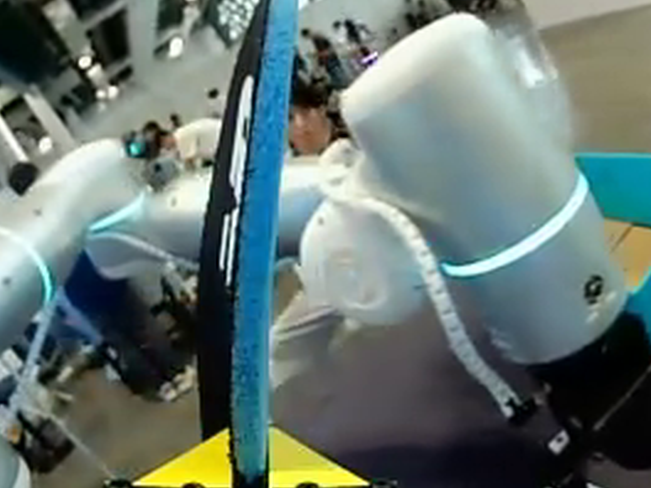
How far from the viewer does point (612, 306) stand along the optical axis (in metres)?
0.257

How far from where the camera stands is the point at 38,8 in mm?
6080

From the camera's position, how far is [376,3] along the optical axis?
23.444 feet

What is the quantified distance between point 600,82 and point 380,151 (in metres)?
4.269

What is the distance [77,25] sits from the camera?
652.6 cm

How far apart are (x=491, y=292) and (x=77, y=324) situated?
10.439 ft

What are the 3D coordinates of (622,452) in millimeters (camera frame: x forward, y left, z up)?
(273, -193, -130)

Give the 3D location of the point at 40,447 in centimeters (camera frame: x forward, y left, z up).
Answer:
(319.2, 204.9, -152.3)

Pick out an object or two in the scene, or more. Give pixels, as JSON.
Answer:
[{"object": "insole", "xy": [245, 200]}]

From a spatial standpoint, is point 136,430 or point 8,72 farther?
point 8,72

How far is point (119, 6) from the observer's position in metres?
6.659

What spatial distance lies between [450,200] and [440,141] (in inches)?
1.17

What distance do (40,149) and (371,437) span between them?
24.362 ft

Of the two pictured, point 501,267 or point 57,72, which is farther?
point 57,72

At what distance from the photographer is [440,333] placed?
35.61 inches

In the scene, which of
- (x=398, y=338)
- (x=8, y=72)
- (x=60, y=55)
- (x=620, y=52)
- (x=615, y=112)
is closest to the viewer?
(x=398, y=338)

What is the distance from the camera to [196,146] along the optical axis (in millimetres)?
4559

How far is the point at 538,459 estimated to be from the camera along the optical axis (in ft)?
1.854
